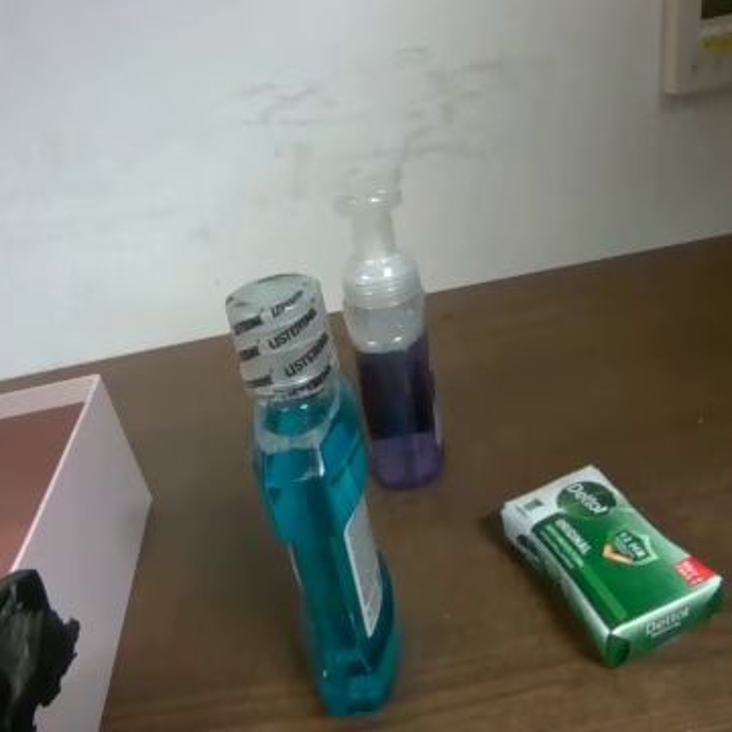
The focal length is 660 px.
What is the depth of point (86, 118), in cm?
53.5
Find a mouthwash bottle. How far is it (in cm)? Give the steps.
Location: (312, 456)
Edges: (267, 504), (365, 486)
Apparent size = sqrt((365 - 267)^2 + (504 - 486)^2) = 100 px
Real size ≈ 3.4 cm
Distance from the camera = focal length * real size / apparent size = 660 * 3.4 / 100 = 22.4 cm
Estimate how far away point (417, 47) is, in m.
0.527
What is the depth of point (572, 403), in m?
0.437
